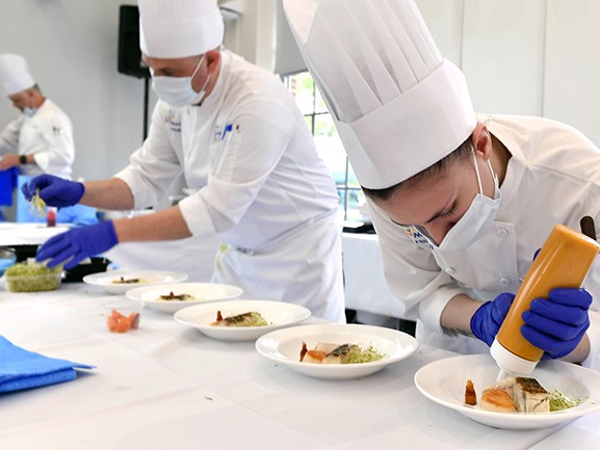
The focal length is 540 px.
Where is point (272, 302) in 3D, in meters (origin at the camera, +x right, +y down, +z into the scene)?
(-0.08, 0.23, 1.56)

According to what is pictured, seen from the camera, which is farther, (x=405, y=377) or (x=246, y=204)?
(x=246, y=204)

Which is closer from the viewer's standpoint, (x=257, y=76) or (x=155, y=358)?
(x=155, y=358)

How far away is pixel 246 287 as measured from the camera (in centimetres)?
225

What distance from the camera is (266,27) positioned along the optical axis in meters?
6.11

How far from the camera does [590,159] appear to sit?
3.83 feet

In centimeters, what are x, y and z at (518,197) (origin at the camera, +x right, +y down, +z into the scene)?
(49, -6, 118)

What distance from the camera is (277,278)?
2.19m

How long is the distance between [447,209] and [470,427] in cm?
39

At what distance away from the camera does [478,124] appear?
1060 millimetres

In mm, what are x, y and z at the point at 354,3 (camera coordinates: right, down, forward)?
(96, -390, 939)

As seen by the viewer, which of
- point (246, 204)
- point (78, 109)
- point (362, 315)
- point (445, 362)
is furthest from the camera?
point (78, 109)

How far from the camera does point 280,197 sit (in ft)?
7.15

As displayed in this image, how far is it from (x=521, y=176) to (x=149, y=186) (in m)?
1.89

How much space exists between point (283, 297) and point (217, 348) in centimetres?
92

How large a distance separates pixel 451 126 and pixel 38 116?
4.72m

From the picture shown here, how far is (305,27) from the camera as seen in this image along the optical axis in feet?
3.20

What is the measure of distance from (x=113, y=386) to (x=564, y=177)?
103 centimetres

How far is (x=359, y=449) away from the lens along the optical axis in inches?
29.9

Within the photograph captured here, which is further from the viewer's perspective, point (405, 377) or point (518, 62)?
point (518, 62)

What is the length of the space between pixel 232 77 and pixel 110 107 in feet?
11.9

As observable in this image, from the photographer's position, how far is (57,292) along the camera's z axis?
1940mm

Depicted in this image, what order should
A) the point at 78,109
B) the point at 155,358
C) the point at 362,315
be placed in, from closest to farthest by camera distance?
the point at 155,358 < the point at 362,315 < the point at 78,109
